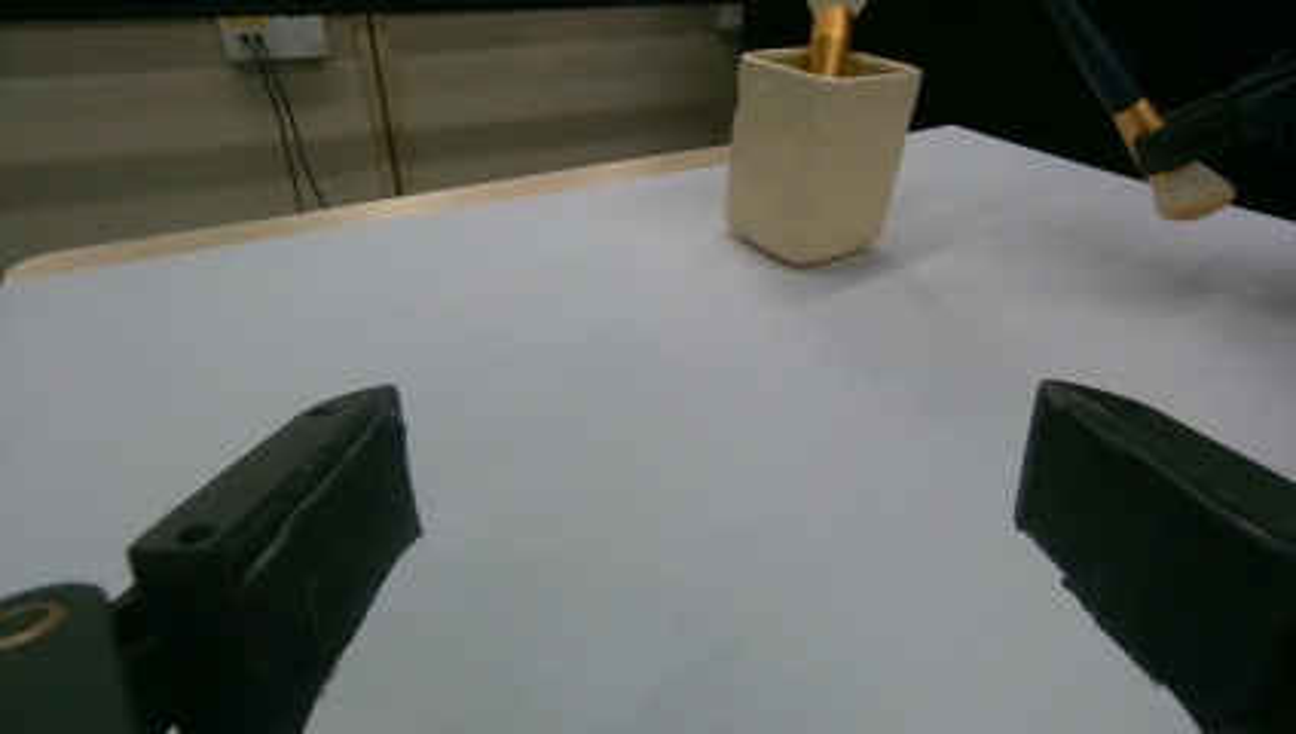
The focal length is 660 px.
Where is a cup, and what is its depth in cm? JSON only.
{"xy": [820, 126], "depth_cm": 34.6}
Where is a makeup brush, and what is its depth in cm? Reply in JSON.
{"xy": [1190, 191], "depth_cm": 35.6}
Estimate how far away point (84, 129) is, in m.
1.124
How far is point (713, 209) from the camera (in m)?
0.472
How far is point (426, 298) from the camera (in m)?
0.351
